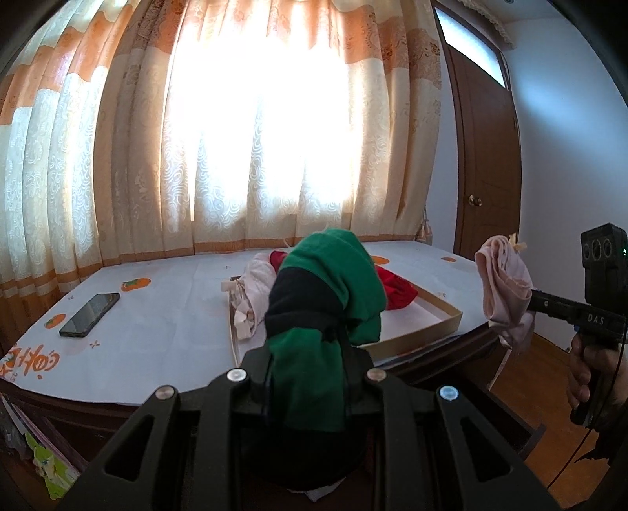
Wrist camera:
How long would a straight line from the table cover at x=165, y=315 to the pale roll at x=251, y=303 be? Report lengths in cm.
15.6 centimetres

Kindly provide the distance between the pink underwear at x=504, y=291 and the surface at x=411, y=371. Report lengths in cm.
14.5 centimetres

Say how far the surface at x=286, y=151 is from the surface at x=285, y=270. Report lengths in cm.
62.5 centimetres

